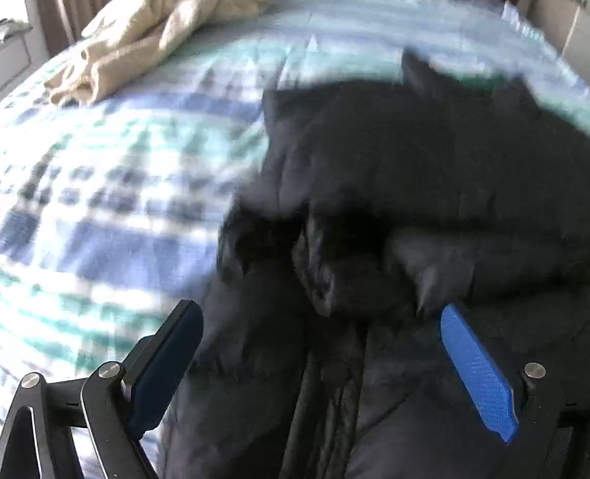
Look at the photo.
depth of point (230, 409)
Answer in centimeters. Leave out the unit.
13.7
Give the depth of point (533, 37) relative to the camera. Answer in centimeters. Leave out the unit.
70.8
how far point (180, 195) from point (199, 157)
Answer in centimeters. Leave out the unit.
4.8
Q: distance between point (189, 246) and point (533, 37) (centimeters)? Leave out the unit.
126.8
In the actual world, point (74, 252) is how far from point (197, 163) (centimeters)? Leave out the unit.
13.3
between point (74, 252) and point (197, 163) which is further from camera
point (197, 163)
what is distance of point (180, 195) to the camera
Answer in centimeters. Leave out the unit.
24.3
